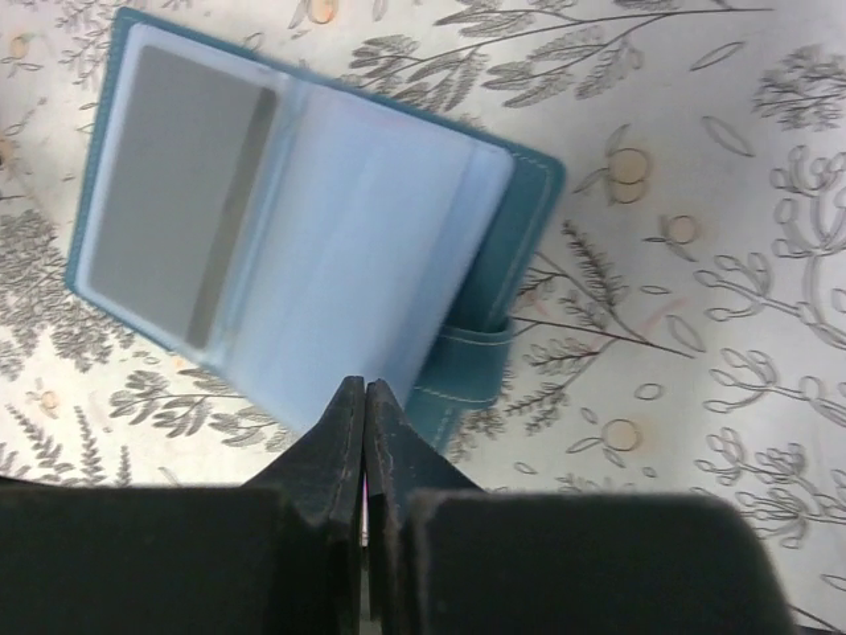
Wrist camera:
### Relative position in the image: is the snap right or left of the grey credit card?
Right

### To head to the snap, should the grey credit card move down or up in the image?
Down

